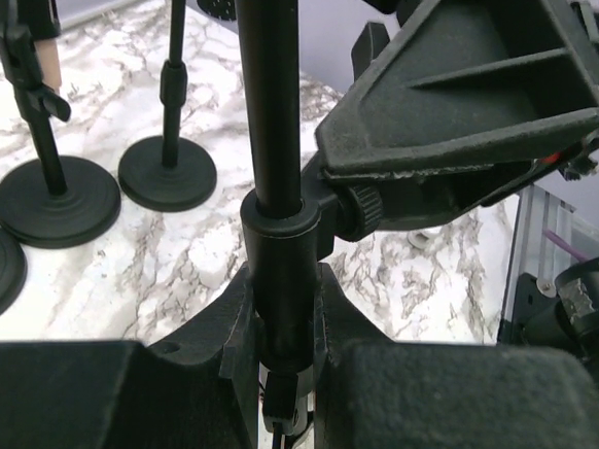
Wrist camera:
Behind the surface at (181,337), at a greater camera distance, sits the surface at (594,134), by 4.1cm.
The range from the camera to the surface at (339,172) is 9.6cm.
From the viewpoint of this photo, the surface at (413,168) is 10.3cm away.
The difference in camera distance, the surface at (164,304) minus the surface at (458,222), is -18.8cm.
